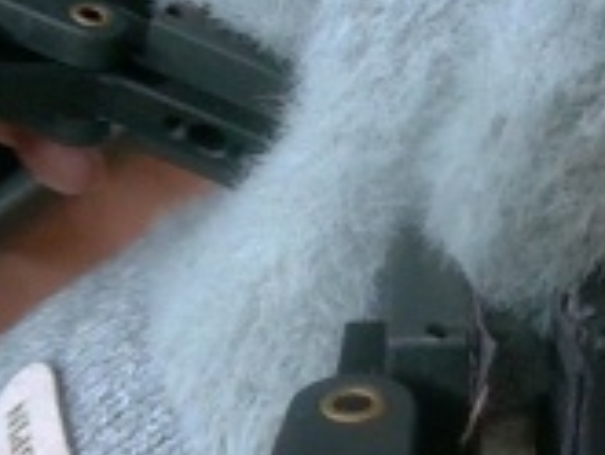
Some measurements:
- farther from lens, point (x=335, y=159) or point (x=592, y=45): point (x=335, y=159)
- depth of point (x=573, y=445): 7.7 cm
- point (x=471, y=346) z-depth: 7.8 cm
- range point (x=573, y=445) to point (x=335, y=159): 4.9 cm
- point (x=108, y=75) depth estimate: 12.4 cm
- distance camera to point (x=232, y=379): 12.6 cm
